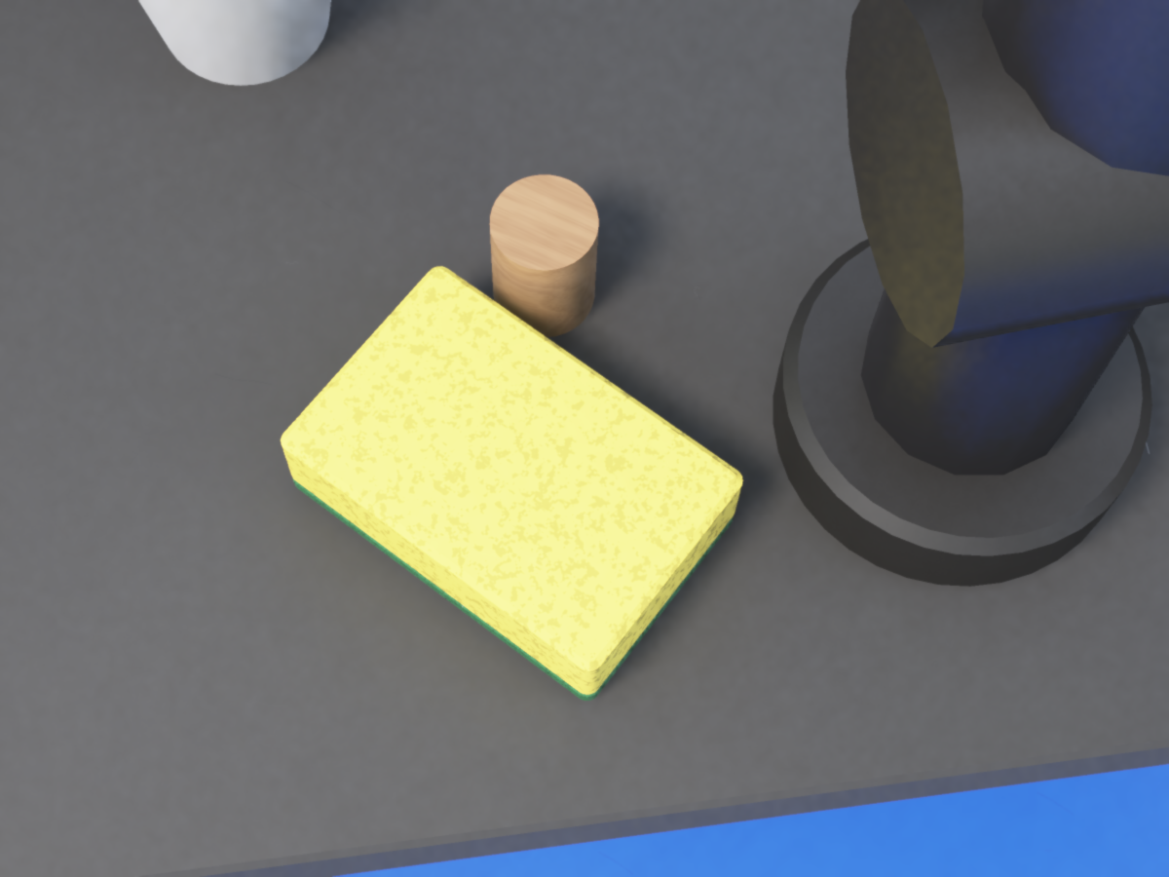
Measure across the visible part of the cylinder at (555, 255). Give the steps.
Physical size ≈ 3.1 cm
Edge pixels: (491, 255), (596, 255)
Apparent size = 596 - 491 = 105 px
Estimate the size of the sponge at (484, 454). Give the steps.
Physical size ≈ 11.6 cm
Edge pixels: (353, 356), (674, 596)
Apparent size = √((674 - 353)² + (596 - 356)²) = 401 px
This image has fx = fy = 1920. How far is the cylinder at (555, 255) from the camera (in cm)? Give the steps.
Distance = focal length · physical size / apparent size = 1920 · 3.1 / 105 = 56.7 cm
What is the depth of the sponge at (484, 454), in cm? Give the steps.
Distance = focal length · physical size / apparent size = 1920 · 11.6 / 401 = 55.5 cm
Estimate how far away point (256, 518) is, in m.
0.577
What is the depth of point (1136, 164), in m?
0.398
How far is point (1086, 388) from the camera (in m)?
0.509
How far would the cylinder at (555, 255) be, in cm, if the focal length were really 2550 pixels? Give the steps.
Distance = focal length · physical size / apparent size = 2550 · 3.1 / 105 = 75.3 cm
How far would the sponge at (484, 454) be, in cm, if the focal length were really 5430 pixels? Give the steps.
Distance = focal length · physical size / apparent size = 5430 · 11.6 / 401 = 157.1 cm
